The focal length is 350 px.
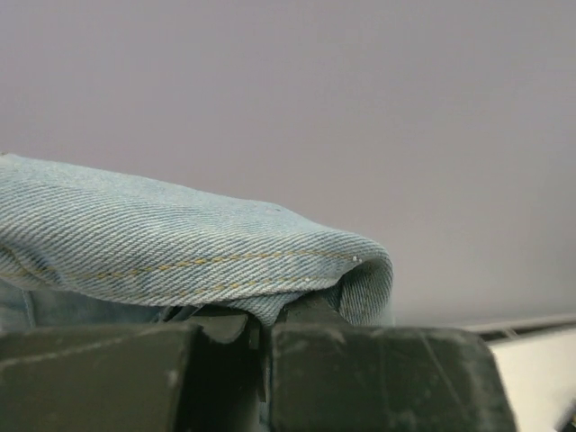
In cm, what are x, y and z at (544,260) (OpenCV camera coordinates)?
(54.3, 8.4, 74.3)

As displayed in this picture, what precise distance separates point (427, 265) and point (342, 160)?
302mm

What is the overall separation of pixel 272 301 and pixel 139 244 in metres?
0.04

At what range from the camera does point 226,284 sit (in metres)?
0.09

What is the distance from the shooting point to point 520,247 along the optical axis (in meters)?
0.70

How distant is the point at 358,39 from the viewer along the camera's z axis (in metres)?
0.42

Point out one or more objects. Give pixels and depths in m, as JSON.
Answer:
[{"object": "denim hem", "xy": [207, 261], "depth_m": 0.088}]

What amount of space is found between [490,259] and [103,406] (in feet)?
2.60

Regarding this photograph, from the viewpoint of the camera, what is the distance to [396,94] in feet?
1.54

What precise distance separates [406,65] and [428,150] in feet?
0.46

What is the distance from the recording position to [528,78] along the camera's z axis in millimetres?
506

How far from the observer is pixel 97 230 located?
8.8cm

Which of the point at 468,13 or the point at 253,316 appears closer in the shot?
the point at 253,316

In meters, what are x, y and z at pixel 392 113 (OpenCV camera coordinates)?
(0.141, -0.148, 0.485)

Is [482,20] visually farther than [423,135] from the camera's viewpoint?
No

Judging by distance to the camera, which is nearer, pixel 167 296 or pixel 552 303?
pixel 167 296

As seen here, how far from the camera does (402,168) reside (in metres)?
0.54

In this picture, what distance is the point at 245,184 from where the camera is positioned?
0.48m
